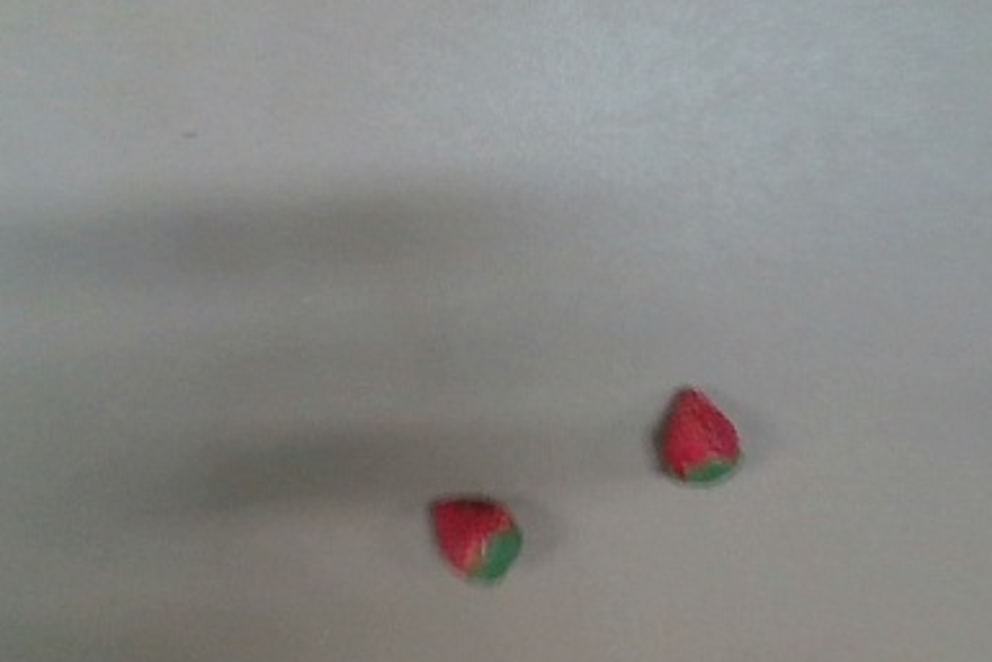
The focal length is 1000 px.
How wide is the red strawberry seen at (699, 436), so I know how far to open the claw? [m] No need to be exact. Tell me briefly. -> Best guess: 0.03 meters.
Estimate the distance from the camera to the red strawberry seen at (699, 436). [m] No need to be exact. Tell me briefly. -> Roughly 0.39 meters from the viewpoint.
